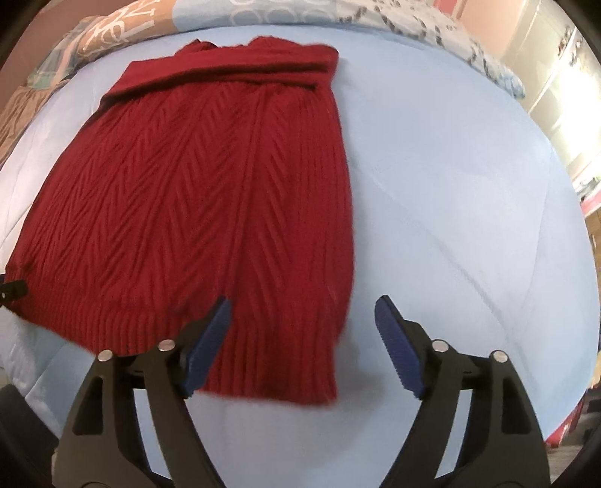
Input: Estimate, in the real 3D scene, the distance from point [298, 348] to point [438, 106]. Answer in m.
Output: ~0.418 metres
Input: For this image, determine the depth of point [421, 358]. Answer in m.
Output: ~0.065 metres
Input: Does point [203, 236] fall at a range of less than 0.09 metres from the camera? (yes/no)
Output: no
